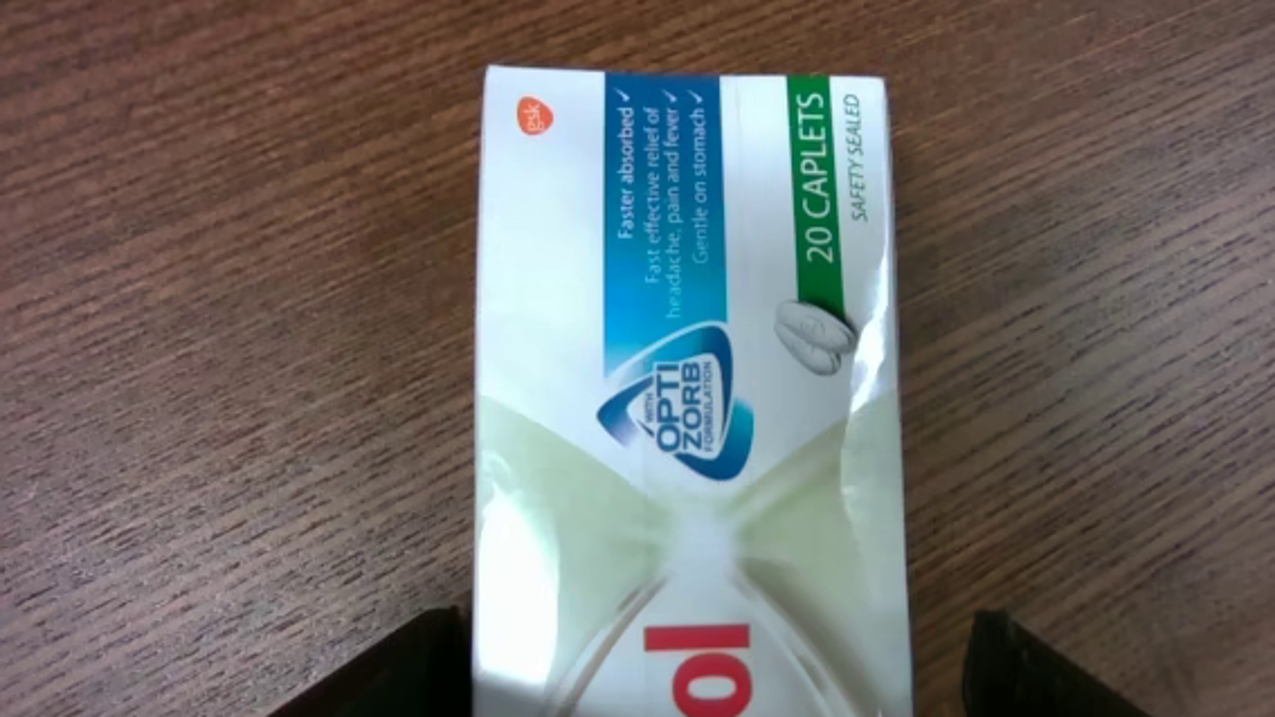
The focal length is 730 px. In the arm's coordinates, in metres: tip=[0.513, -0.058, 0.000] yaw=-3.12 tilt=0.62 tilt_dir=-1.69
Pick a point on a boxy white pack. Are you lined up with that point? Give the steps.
Boxy white pack: at (691, 612)
Spot straight below the gripper: (714, 646)
Gap right in the picture ≈ -0.004 m
Gap up in the picture ≈ 0.006 m
Picture right, in the arm's axes = (cos(yaw), sin(yaw)) = (cos(-3.12), sin(-3.12)) = (-1.000, -0.022)
Picture up, in the arm's axes = (-sin(yaw), cos(yaw)) = (0.022, -1.000)
Move = gap right * picture right + gap up * picture up = -0.004 * (-1.000, -0.022) + 0.006 * (0.022, -1.000) = (0.004, -0.006) m
Target = tip + move = (0.513, -0.058) + (0.004, -0.006) = (0.517, -0.064) m
Distance to move = sqrt(0.004^2 + (-0.006)^2) = 0.007 m
Lined up (within 0.02 m)? 0.007 < 0.02, so yes
